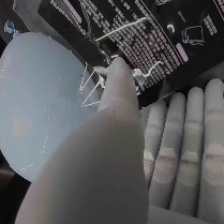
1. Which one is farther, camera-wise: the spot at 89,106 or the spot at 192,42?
In terms of distance to the camera, between the spot at 89,106 and the spot at 192,42 the larger belongs to the spot at 89,106.
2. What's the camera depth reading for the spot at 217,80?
From the look of it, the spot at 217,80 is 10.6 cm from the camera.
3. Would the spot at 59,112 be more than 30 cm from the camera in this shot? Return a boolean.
false
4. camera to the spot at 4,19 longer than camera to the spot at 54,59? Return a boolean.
true
